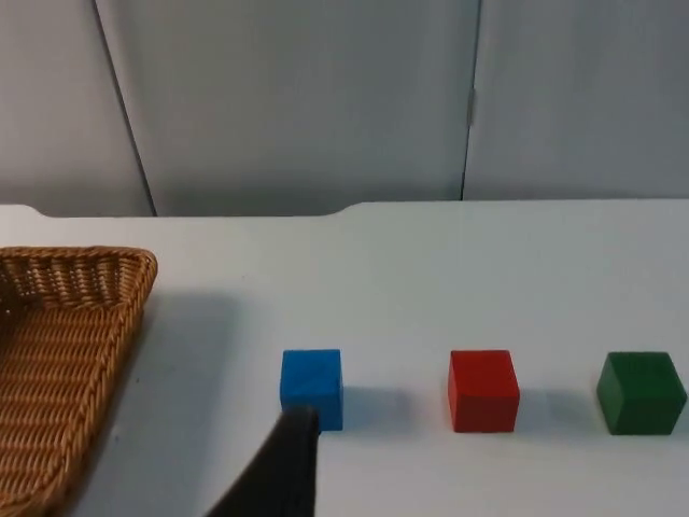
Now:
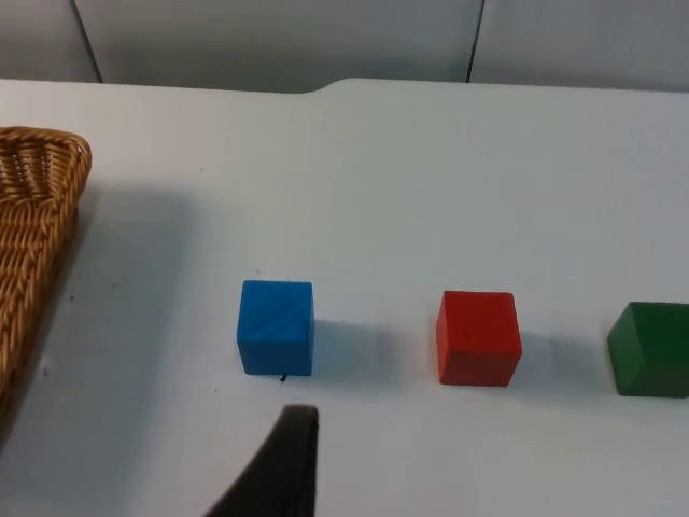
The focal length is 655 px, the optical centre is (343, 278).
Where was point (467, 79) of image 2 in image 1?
[461, 197]
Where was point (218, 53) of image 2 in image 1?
[252, 189]
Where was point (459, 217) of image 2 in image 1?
[460, 301]
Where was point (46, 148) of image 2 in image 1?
[120, 261]
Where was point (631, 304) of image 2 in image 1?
[609, 354]
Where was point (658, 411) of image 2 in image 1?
[646, 447]
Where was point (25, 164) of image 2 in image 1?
[101, 275]
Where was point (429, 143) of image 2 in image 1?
[431, 246]
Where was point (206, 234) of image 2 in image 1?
[248, 324]
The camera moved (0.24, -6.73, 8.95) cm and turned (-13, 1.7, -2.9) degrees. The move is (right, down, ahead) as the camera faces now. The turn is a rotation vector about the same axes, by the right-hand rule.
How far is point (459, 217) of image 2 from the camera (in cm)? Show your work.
Match in image 1: (460, 301)
Lens distortion: small
With the camera's turn undone = (460, 301) rotated by (13, -1.7, 2.9) degrees = (444, 157)
Parallax in y = 157 − 217 = -60 px
Pixels from centre = 157 − 278 = -121 px
Depth = (focal length × move down − pixels from centre × move ahead) / parallax = (655 × (-6.73) − (-121) × 8.95) / (-60) = (-4408.15 − (-1082.95)) / (-60) = -3325.2 / (-60) = 55.4 cm
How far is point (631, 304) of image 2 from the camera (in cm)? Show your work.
Match in image 1: (609, 354)
Lens distortion: small
With the camera's turn undone = (609, 354) rotated by (13, -1.7, 2.9) degrees = (586, 218)
Parallax in y = 218 − 304 = -86 px
Pixels from centre = 218 − 278 = -60 px
Depth = (focal length × move down − pixels from centre × move ahead) / parallax = (655 × (-6.73) − (-60) × 8.95) / (-86) = (-4408.15 − (-537)) / (-86) = -3871.15 / (-86) = 45.0 cm
